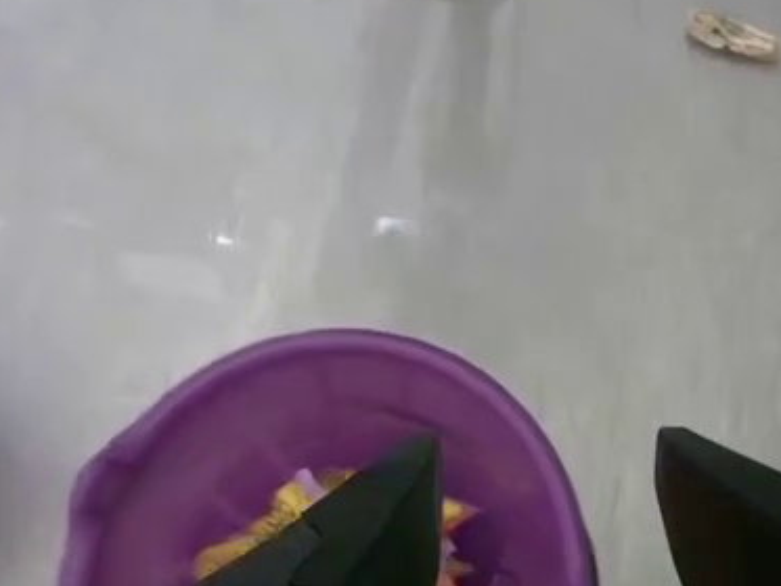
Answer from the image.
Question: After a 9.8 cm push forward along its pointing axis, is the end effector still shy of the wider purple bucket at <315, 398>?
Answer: yes

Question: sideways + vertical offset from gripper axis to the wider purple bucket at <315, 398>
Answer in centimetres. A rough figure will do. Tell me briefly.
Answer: Move 8 cm left and 5 cm down.

